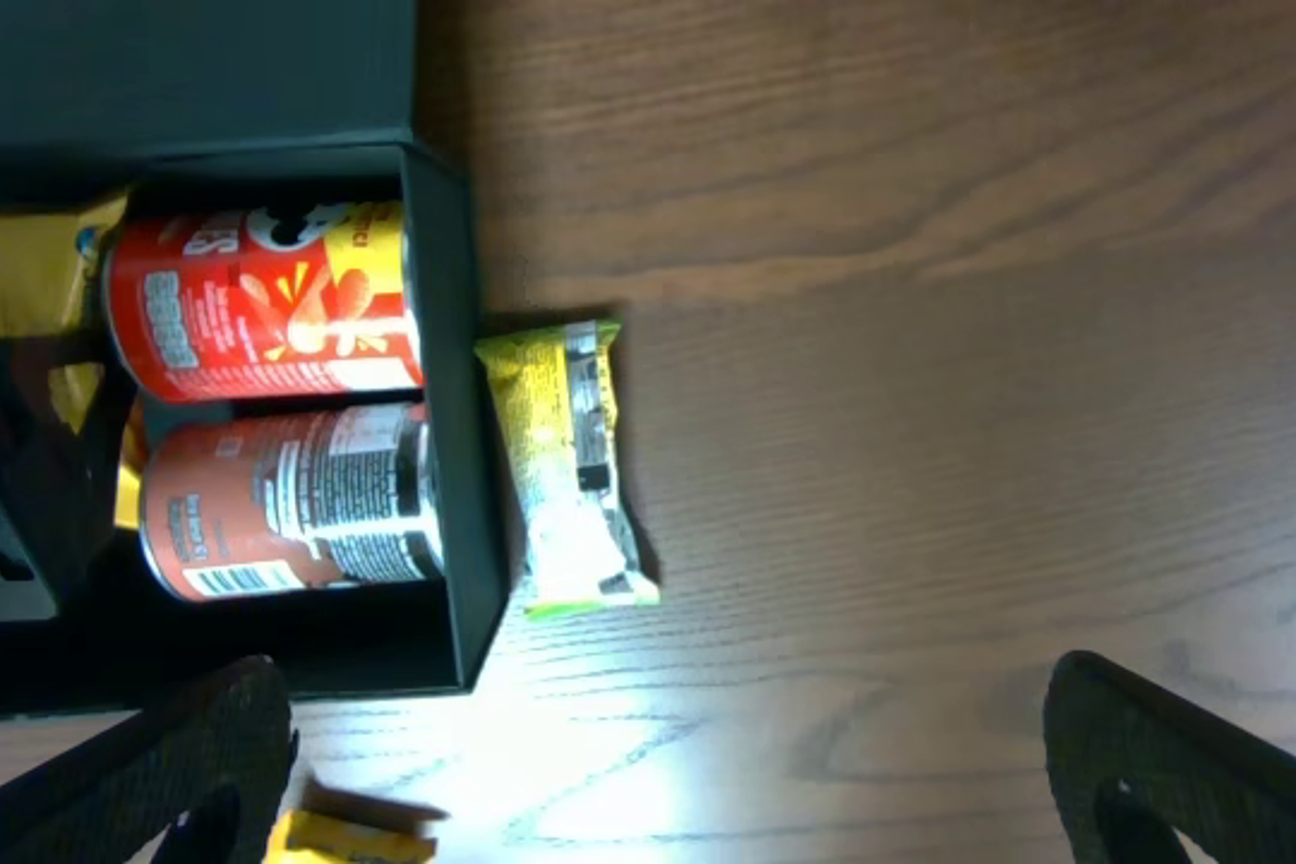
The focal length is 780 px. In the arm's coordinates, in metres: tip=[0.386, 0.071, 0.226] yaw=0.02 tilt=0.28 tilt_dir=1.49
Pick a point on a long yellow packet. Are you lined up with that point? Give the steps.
Long yellow packet: pixel (548, 363)
Going straight down, the gripper lands at: (643, 428)
Offset right in the picture ≈ -0.037 m
Offset up in the picture ≈ 0.029 m
Picture right, in the arm's axes = (cos(yaw), sin(yaw)) = (cos(0.02), sin(0.02)) = (1.000, 0.020)
Picture up, in the arm's axes = (-sin(yaw), cos(yaw)) = (-0.020, 1.000)
Move = offset right × picture right + offset up × picture up = -0.037 × (1.000, 0.020) + 0.029 × (-0.020, 1.000) = (-0.038, 0.028) m
New position = tip + move = (0.386, 0.071) + (-0.038, 0.028) = (0.348, 0.099) m
Distance to move = √((-0.038)² + 0.028²) = 0.047 m
Lined up (within 0.02 m)? 0.047 ≥ 0.02, so no
